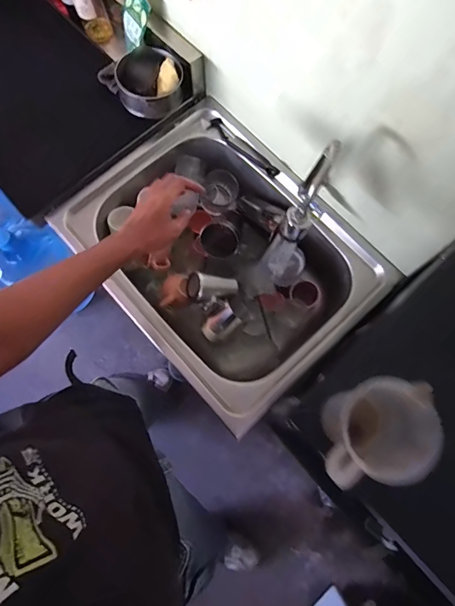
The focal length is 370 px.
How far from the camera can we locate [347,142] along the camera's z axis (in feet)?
2.091

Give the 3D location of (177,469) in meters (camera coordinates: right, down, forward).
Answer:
(-0.178, 0.596, 1.326)

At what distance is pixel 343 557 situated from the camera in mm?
1267

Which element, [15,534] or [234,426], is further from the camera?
[234,426]

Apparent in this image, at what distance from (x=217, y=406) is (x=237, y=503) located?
0.861 metres

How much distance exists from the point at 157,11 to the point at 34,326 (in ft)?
2.485

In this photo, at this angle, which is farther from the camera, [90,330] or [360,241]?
[90,330]

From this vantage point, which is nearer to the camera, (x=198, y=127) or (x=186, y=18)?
(x=186, y=18)

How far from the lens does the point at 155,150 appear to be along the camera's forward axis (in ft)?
2.831

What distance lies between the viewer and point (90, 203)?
0.823 m

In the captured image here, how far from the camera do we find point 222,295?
2.664ft

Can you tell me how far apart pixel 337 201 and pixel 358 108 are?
0.595 ft

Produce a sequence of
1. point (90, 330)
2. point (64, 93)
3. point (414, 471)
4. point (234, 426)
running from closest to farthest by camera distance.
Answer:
point (414, 471) < point (234, 426) < point (64, 93) < point (90, 330)

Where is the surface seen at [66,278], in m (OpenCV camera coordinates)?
(-0.204, -0.031, 0.470)

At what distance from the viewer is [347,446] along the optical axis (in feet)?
1.160

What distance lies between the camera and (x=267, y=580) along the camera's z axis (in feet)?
4.385

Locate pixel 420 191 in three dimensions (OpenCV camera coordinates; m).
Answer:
(0.320, -0.185, 0.612)

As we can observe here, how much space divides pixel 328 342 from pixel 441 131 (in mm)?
396

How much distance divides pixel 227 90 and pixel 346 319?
1.868 ft

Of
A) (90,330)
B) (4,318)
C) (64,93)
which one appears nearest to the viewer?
(4,318)

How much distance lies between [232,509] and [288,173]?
3.984 ft

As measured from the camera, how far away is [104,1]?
0.885m

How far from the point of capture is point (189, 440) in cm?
134.2
